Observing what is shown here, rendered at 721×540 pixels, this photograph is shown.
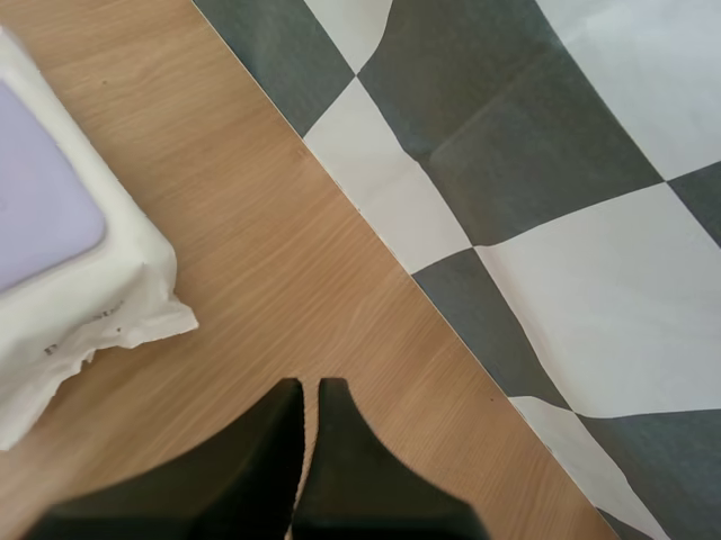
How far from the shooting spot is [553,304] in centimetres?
29.7

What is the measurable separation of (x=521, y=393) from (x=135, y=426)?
0.32 metres

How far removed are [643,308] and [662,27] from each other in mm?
152

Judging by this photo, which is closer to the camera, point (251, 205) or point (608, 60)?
point (608, 60)

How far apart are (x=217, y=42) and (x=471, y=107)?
0.24 metres

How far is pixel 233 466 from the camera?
67 millimetres

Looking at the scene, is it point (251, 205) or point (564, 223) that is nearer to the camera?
point (564, 223)

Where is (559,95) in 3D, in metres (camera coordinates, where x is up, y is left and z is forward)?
(0.083, -0.090, 0.199)

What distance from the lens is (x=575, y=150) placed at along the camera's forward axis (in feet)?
0.70

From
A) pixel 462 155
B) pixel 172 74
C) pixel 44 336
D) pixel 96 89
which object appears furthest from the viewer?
pixel 172 74

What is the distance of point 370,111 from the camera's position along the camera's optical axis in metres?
0.33

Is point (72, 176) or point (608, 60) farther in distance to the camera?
point (72, 176)

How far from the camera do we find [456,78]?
0.24 m

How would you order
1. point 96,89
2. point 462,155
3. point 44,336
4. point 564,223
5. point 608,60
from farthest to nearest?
1. point 96,89
2. point 462,155
3. point 564,223
4. point 44,336
5. point 608,60

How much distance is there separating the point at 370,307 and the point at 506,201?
154mm

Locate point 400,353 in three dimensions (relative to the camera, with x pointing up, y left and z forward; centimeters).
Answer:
(-6.9, -3.2, 38.1)

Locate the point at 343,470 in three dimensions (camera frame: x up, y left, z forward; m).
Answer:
(-0.029, 0.003, 0.065)

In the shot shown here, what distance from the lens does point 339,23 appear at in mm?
299

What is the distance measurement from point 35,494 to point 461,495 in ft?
1.01

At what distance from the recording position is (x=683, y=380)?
0.27 meters

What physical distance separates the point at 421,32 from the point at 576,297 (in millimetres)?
186

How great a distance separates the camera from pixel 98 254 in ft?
0.71

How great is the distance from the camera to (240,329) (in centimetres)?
31.7
